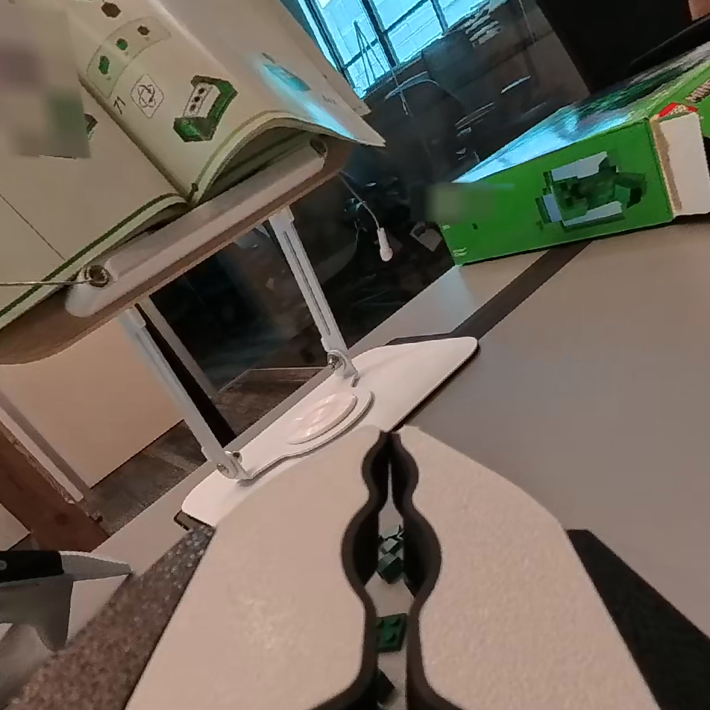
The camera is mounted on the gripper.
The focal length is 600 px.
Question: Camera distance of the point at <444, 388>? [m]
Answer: 0.415 m

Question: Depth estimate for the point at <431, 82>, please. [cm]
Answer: 385.3 cm

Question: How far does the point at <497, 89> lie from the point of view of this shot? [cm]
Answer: 396.1 cm

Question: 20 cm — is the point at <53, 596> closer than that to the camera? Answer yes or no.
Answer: no

